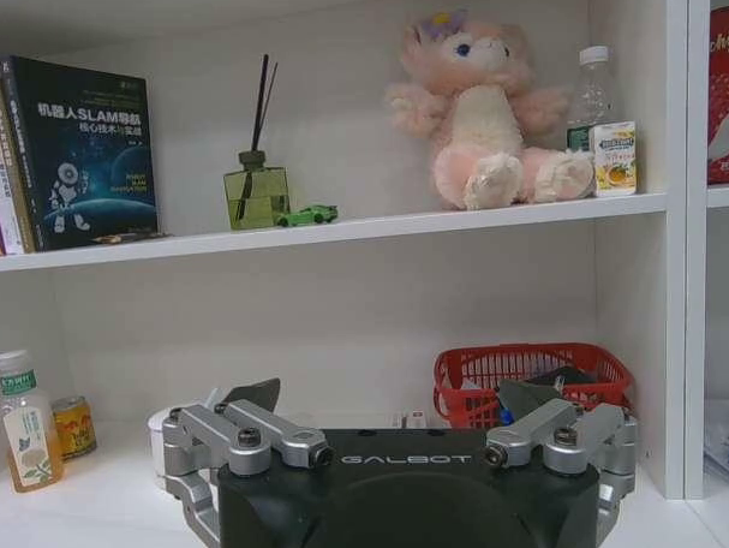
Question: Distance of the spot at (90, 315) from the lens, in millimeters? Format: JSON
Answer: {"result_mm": 346}

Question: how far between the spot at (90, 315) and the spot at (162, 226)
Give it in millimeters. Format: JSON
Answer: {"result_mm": 91}

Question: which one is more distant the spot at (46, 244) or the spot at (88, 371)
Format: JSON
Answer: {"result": "spot at (88, 371)"}

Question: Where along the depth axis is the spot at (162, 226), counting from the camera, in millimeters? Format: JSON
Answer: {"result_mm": 325}

